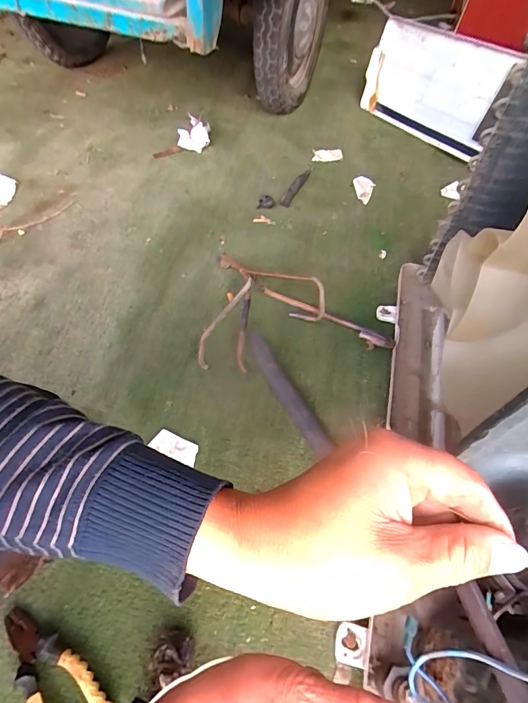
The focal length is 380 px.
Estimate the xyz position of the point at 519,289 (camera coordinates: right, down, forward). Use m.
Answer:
(0.274, -0.066, 0.409)

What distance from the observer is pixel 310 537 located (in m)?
0.17

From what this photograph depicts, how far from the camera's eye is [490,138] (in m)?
0.53

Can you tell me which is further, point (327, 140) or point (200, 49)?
point (327, 140)

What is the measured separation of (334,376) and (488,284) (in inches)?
12.13

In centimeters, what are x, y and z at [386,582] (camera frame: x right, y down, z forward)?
(5.2, 9.8, 16.2)

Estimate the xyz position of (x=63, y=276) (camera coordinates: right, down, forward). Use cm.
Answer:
(-42.9, -16.2, 81.9)

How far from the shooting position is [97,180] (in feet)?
3.51

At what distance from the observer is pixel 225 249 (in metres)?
0.90

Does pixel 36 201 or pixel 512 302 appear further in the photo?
pixel 36 201

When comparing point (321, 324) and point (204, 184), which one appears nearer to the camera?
point (321, 324)

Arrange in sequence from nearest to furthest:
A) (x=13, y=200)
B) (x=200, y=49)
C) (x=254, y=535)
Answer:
(x=254, y=535) → (x=200, y=49) → (x=13, y=200)

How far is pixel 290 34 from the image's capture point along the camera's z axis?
1105 mm

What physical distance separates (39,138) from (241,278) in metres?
0.97

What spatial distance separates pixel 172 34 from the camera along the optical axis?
638 mm

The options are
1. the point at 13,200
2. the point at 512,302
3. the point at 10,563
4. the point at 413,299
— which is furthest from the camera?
the point at 13,200

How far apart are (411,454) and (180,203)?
0.98 m

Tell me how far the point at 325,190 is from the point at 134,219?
53.7 cm

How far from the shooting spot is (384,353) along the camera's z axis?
2.309 feet

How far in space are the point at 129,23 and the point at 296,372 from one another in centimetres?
67.7

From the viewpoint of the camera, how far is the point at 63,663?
1.390 feet

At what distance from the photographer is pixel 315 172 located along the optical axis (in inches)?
45.04

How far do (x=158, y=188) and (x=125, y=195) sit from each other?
8.8cm
